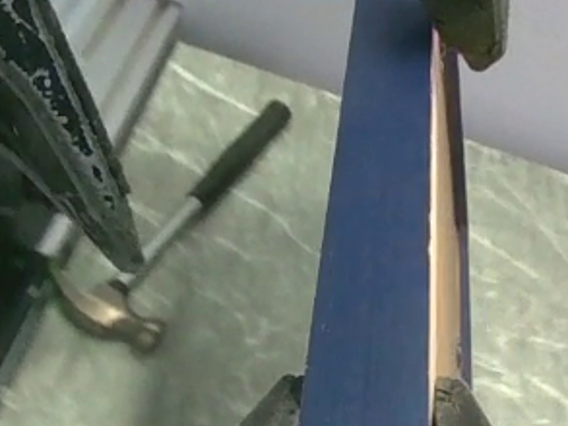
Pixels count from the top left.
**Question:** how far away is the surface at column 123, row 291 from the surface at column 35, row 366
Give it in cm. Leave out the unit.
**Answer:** 6.4

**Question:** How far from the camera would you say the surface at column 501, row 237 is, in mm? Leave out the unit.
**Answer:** 636

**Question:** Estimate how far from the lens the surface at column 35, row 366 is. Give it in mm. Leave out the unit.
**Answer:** 482

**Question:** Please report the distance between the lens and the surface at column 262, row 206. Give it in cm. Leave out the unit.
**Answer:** 60.3

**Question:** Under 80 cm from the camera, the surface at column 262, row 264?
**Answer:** yes

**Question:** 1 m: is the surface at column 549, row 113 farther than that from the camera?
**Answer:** no

